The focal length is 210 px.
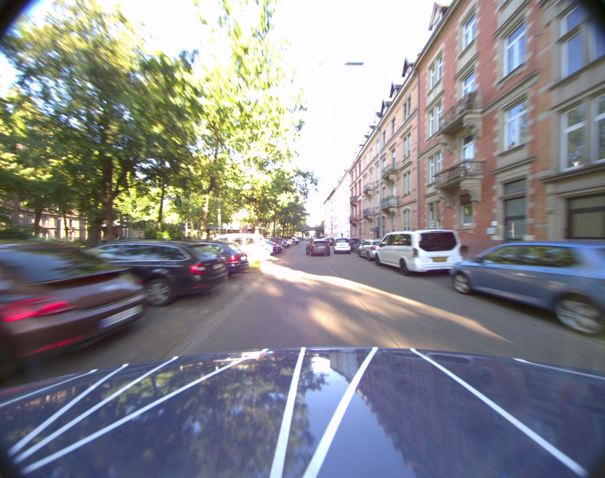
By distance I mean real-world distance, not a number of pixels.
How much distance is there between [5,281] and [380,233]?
94.6ft

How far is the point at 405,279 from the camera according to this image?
872 centimetres

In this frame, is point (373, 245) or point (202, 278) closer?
point (202, 278)

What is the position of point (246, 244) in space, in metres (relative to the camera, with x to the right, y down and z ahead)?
(-3.32, 0.20, 12.25)

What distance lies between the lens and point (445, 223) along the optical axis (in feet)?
48.9

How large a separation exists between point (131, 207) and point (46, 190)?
18.1 metres

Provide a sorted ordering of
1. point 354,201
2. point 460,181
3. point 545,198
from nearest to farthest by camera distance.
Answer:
point 545,198, point 460,181, point 354,201

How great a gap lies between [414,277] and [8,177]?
23.5 m

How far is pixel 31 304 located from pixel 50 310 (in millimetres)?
177

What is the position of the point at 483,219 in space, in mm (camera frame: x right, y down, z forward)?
(9892, -1212, 11673)

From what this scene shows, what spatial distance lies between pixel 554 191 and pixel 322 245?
12229mm

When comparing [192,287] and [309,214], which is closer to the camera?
[192,287]

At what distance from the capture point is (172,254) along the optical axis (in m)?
4.93

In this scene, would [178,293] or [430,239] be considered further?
[430,239]

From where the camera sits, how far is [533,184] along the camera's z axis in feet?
29.9

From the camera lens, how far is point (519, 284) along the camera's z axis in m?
4.13

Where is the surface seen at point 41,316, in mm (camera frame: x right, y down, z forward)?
(-2855, 820, 2316)

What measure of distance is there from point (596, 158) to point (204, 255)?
43.0 feet

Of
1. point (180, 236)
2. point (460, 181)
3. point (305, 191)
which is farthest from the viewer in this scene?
point (305, 191)

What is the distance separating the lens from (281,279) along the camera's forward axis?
8.91 meters

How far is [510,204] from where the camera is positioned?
35.1 feet

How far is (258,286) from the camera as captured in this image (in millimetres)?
7805

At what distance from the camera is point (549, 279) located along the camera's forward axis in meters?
3.69
